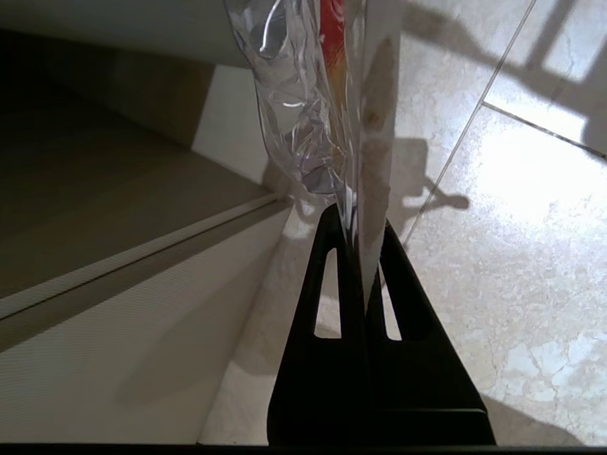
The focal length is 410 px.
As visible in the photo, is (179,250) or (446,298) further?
(446,298)

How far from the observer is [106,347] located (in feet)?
0.782

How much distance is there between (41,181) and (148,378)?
15.9cm

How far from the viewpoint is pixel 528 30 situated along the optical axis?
0.354 m

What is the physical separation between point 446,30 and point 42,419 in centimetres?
41.8

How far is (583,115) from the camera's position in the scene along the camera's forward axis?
0.354 meters

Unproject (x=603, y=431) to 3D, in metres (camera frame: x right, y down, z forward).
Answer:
(0.308, 0.210, 0.408)

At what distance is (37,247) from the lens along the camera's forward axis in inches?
8.17

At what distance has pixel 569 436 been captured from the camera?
1.380ft

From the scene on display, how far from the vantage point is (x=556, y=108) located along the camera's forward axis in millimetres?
360

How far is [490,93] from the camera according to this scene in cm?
37.4

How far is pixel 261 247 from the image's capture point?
1.355 feet

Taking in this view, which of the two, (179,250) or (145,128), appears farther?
(145,128)

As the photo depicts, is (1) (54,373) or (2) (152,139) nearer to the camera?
(1) (54,373)

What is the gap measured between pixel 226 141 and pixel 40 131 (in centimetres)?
16.0

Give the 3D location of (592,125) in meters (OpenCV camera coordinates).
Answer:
(0.254, -0.090, 0.354)

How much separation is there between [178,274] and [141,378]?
91mm

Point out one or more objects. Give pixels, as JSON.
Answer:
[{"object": "crumpled wrapper", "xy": [305, 114]}]
